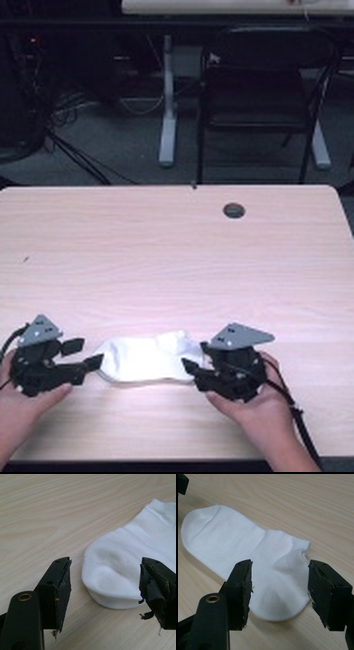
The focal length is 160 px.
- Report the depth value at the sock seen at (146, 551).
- 17.0 centimeters
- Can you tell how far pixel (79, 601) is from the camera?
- 13.7 centimeters
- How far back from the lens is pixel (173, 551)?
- 18.1 centimeters
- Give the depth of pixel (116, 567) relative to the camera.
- 13.9 centimeters
